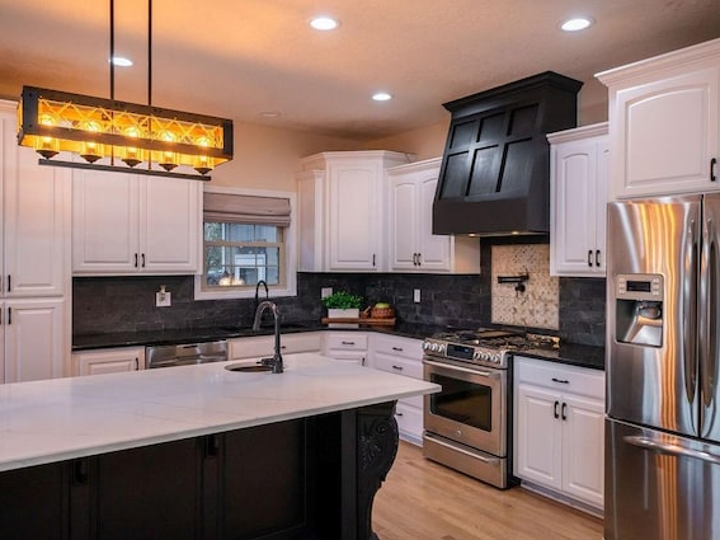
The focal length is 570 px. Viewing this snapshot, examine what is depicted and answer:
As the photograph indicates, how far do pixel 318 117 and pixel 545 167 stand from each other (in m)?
1.99

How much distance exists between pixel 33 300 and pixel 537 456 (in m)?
3.29

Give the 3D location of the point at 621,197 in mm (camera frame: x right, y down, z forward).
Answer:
(1313, -364, 2860)

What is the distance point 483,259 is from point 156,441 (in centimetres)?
324

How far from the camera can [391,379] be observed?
264 cm

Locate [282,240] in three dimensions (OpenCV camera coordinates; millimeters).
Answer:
(-731, -276, 5365)

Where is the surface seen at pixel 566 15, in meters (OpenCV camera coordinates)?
(1.01, -1.24, 2.77)

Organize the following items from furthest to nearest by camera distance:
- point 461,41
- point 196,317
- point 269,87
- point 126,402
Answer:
point 196,317, point 269,87, point 461,41, point 126,402

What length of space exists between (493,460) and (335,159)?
279 cm

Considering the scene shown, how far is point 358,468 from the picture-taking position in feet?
7.98

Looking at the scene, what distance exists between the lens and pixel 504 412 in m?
3.61

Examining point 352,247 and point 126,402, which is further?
point 352,247

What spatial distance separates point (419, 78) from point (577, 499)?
2770 millimetres

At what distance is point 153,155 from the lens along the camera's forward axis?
2.40 m

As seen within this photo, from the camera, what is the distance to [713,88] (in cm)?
254

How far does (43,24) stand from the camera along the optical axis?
2.90 meters

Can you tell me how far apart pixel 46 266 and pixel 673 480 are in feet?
12.2

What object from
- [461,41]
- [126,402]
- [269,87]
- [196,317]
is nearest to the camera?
[126,402]

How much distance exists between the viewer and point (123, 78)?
12.3ft

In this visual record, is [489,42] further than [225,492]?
Yes

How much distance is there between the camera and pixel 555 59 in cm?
338

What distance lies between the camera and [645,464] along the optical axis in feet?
8.82

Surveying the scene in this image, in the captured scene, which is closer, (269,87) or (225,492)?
(225,492)
